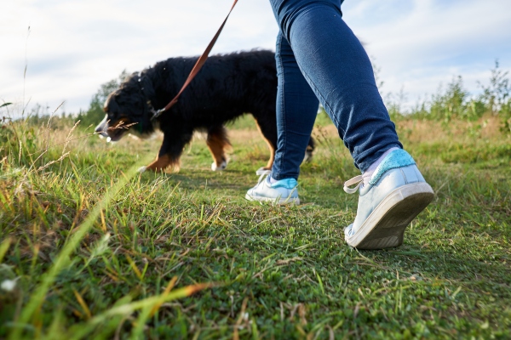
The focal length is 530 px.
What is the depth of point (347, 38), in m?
1.147
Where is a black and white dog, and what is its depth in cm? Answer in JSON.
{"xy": [198, 104], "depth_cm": 248.9}
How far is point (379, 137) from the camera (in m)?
1.113
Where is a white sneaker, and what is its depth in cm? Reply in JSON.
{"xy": [387, 202], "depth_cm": 109.0}
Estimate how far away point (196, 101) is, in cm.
248.0
